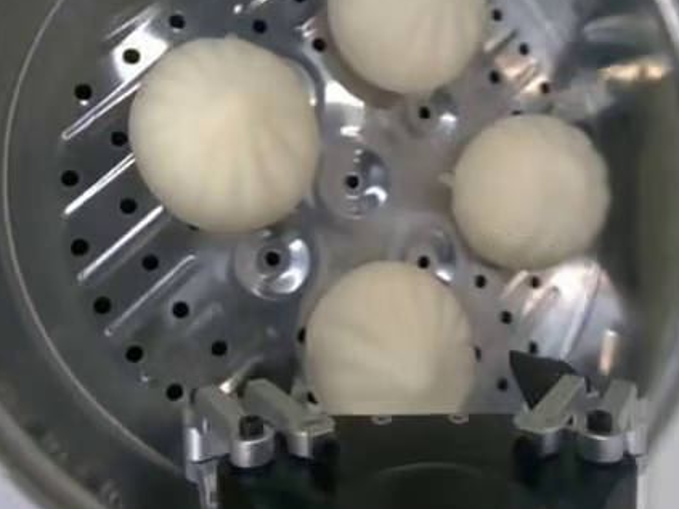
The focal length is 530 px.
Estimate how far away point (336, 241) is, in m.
0.244
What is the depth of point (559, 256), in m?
0.240
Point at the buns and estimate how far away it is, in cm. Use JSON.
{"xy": [222, 132], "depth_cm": 18.3}
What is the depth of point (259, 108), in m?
0.187
